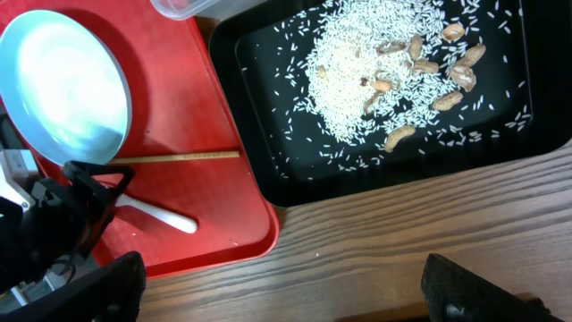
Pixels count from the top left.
### The chopstick at [227, 155] needs to end up where the black tray at [245, 39] is; how far left/right, up/down and forward/back should it go by the camera's axes?
26 millimeters to the right; 115 millimeters up; 44 millimeters back

### Tell me whether the plate at [64, 88] is left or right of the black tray at [245, 39] in the image.
left

### In the displayed image, does the chopstick at [227, 155] lie down or up relative to the plate at [64, 88]?
down

### Looking at this image, if the gripper moves 400 millimeters forward, will the fingertips stop short of the plate at [64, 88]? Write 1 for yes and 0 for no.
0

